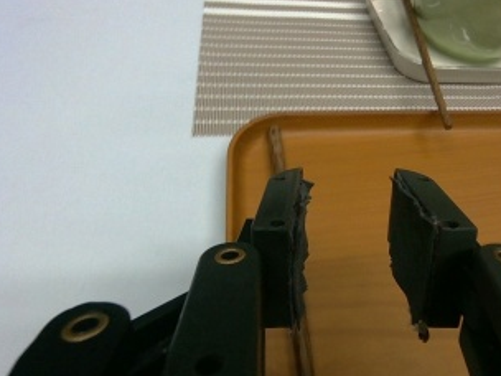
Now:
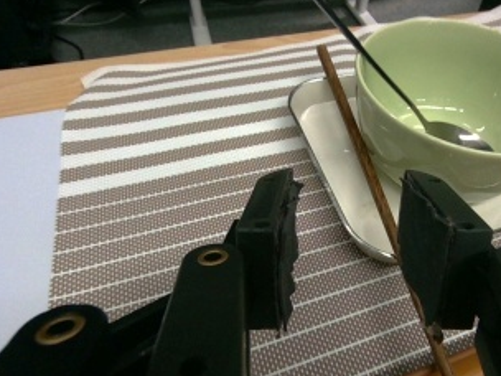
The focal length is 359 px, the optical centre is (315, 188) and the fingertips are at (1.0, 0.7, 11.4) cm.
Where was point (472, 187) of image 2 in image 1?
[498, 37]
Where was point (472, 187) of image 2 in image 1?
[498, 37]
